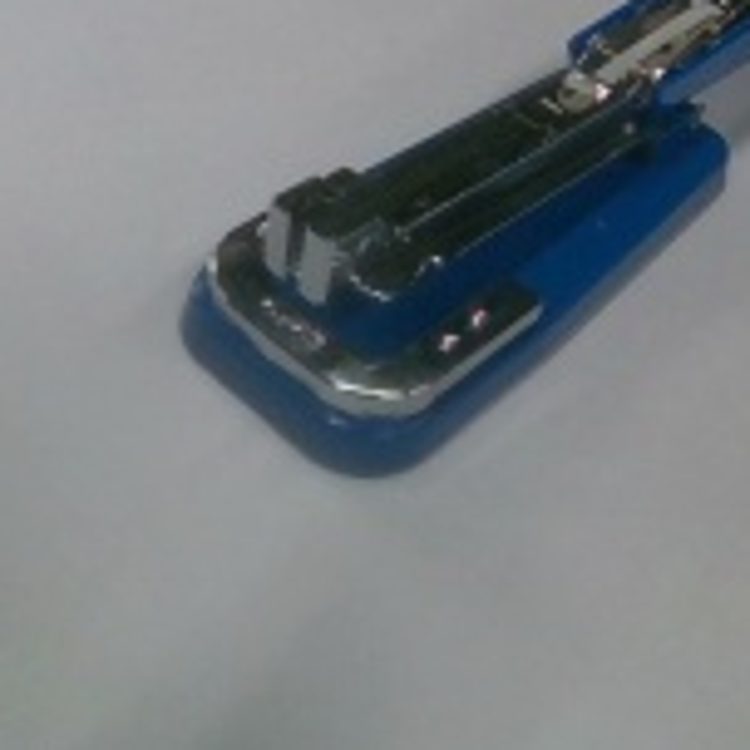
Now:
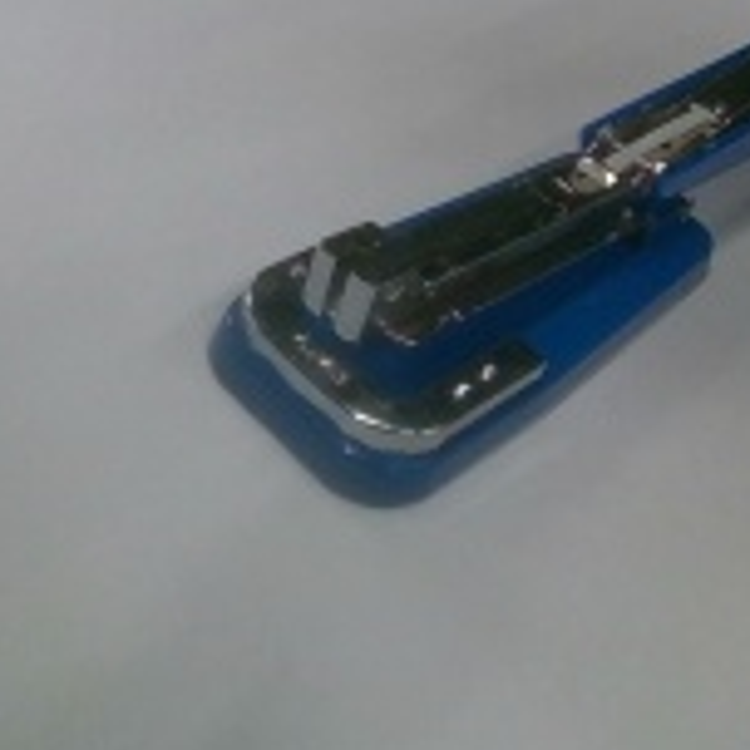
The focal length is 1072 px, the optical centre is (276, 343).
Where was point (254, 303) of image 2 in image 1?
[218, 270]
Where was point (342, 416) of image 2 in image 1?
[321, 385]
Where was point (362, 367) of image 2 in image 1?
[338, 328]
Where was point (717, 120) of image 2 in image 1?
[722, 14]
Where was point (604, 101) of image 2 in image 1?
[596, 6]
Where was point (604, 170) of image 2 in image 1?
[595, 83]
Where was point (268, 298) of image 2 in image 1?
[233, 263]
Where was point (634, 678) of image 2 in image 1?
[655, 638]
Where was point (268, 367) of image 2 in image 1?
[241, 337]
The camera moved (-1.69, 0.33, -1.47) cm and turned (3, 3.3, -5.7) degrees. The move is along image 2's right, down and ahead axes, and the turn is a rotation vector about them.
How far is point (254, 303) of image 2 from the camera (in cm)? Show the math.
Same point in image 1: (218, 270)
Lens distortion: small
Without the rotation = (218, 270) rotated by (-3, -3.3, 5.7) degrees = (161, 317)
Shift in x = 161 - 254 = -93 px
Pixels from centre = 161 - 276 = -115 px
Depth = (focal length * move right - pixels from centre * move ahead) / shift = (1072 * (-1.69) - (-115) * (-1.47)) / (-93) = (-1811.68 - 169.05) / (-93) = -1980.73 / (-93) = 21.3 cm
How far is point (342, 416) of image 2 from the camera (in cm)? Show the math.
Same point in image 1: (321, 385)
Lens distortion: small
Without the rotation = (321, 385) rotated by (-3, -3.3, 5.7) degrees = (252, 442)
Shift in x = 252 - 342 = -90 px
Pixels from centre = 252 - 276 = -24 px
Depth = (focal length * move right - pixels from centre * move ahead) / shift = (1072 * (-1.69) - (-24) * (-1.47)) / (-90) = (-1811.68 - 35.28) / (-90) = -1846.96 / (-90) = 20.5 cm
